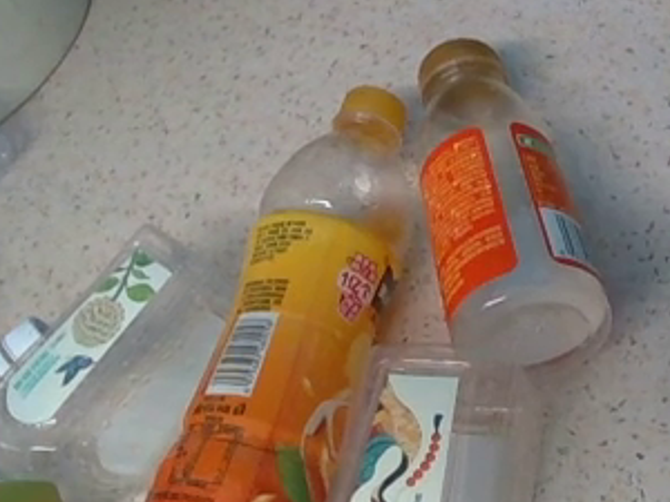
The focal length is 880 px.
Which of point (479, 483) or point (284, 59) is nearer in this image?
point (479, 483)

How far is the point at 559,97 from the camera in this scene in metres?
0.40

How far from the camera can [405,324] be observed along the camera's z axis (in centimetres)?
37.1

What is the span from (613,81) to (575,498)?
196 mm

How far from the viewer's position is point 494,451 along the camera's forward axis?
0.890 feet

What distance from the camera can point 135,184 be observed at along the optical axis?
0.50 m

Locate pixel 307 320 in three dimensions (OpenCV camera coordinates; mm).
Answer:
(-9, 25, 324)

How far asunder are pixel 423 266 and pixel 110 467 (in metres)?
0.15

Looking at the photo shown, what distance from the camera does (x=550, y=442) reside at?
0.32 metres

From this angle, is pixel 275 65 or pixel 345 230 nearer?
pixel 345 230

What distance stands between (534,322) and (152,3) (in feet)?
1.30

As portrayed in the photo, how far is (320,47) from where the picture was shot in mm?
496

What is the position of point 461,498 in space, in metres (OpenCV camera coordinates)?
(0.038, 0.074, 0.262)

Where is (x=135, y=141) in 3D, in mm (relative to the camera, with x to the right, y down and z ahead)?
(-111, -62, 517)

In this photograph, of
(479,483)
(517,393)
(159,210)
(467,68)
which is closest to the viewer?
(479,483)

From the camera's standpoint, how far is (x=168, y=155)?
49.8 centimetres

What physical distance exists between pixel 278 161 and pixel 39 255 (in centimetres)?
14.1

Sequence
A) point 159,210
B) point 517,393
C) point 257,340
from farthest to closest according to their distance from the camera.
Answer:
point 159,210, point 257,340, point 517,393

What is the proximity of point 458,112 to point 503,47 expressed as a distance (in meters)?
0.10

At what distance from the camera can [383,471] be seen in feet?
0.90

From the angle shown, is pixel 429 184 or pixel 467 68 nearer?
pixel 429 184

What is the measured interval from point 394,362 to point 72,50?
1.300ft

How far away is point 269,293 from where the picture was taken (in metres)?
0.33
